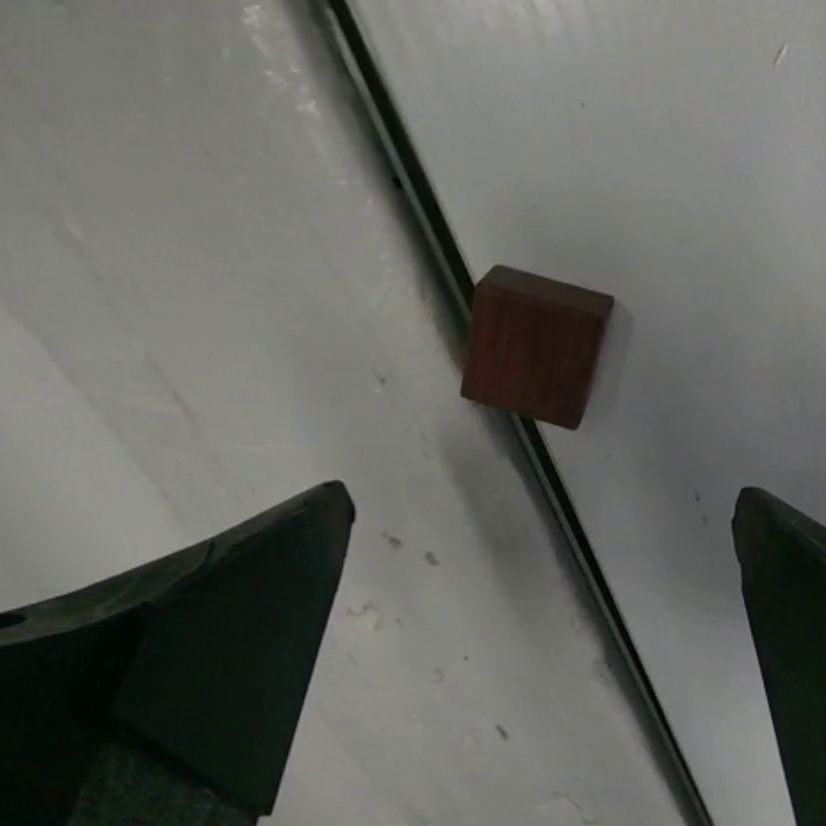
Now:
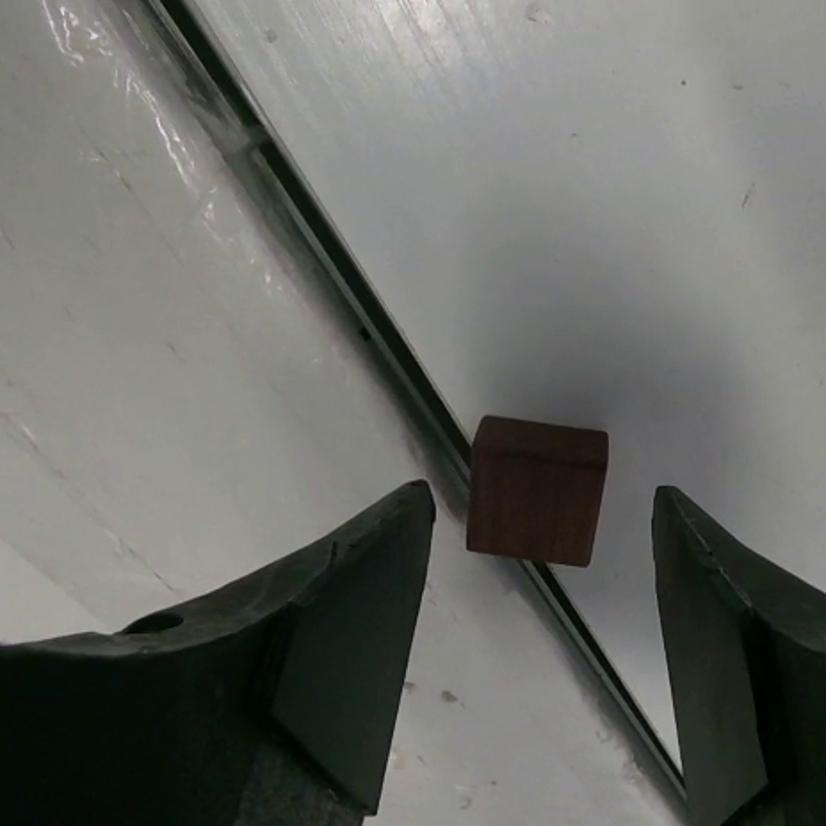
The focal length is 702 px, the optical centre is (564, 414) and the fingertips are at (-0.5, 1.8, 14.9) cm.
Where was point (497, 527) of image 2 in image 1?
[492, 374]
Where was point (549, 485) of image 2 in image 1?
[545, 332]
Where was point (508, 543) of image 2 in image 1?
[500, 392]
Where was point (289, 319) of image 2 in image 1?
[320, 138]
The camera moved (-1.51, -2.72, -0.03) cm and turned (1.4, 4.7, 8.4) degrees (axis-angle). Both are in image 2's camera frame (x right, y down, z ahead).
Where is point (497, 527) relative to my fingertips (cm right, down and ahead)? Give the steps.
Match in image 1: (492, 374)
Lens distortion: small
Without the rotation = (492, 374) rotated by (-1.4, -4.7, -8.4) degrees = (430, 406)
Shift in y = 406 − 527 = -121 px
Pixels from centre = 406 − 414 = -8 px
Depth = (focal length × move down − pixels from centre × move ahead) / shift = (702 × (-2.72) − (-8) × (-0.03)) / (-121) = (-1909.44 − 0.24) / (-121) = -1909.68 / (-121) = 15.8 cm
Right of the camera = (x − centre x) × depth / focal length = (497 − 564) × 15.8 / 702 = -1.5 cm
Down from the camera = (y − centre y) × depth / focal length = (527 − 414) × 15.8 / 702 = 2.5 cm
Offset = (right, down, depth) − fingertips = (-1.5, 2.5, 15.8) − (-0.5, 1.8, 14.9) = (-1.0, 0.7, 0.9) cm
Between the fingers? maybe
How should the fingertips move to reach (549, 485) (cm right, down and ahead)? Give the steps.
Match in image 1: (545, 332)
Lens distortion: small
Without the rotation = (545, 332) rotated by (-1.4, -4.7, -8.4) degrees = (477, 357)
Shift in y = 357 − 485 = -128 px
Pixels from centre = 357 − 414 = -57 px
Depth = (focal length × move down − pixels from centre × move ahead) / shift = (702 × (-2.72) − (-57) × (-0.03)) / (-128) = (-1909.44 − 1.71) / (-128) = -1911.15 / (-128) = 14.9 cm
Right of the camera = (x − centre x) × depth / focal length = (549 − 564) × 14.9 / 702 = -0.3 cm
Down from the camera = (y − centre y) × depth / focal length = (485 − 414) × 14.9 / 702 = 1.5 cm
Offset = (right, down, depth) − fingertips = (-0.3, 1.5, 14.9) − (-0.5, 1.8, 14.9) = (0.2, -0.3, 0.0) cm
Between the fingers? yes
